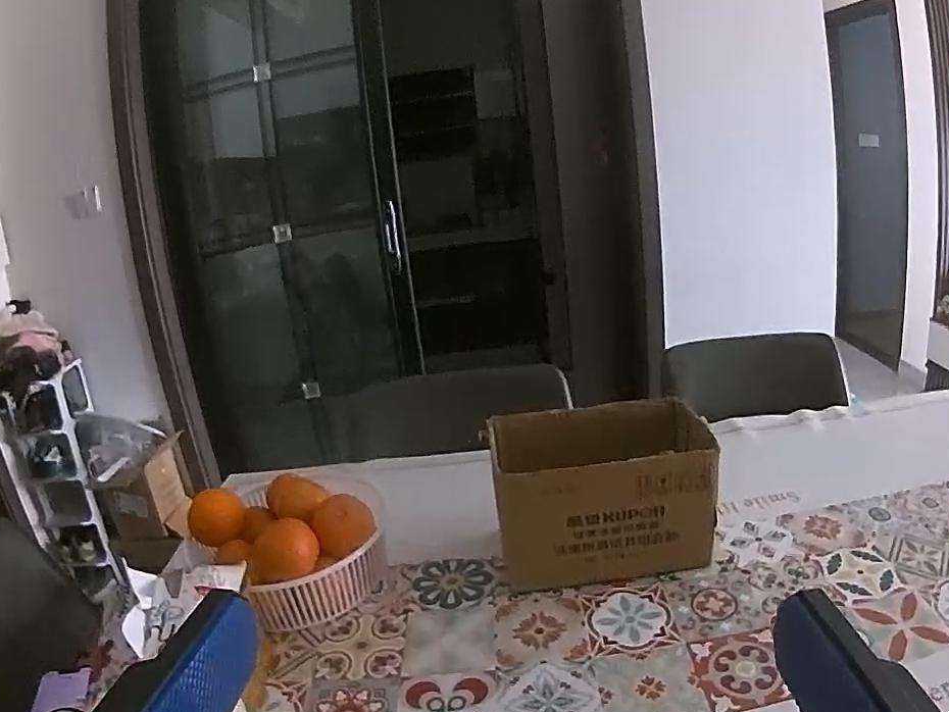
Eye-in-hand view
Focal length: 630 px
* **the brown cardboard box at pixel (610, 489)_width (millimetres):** 230
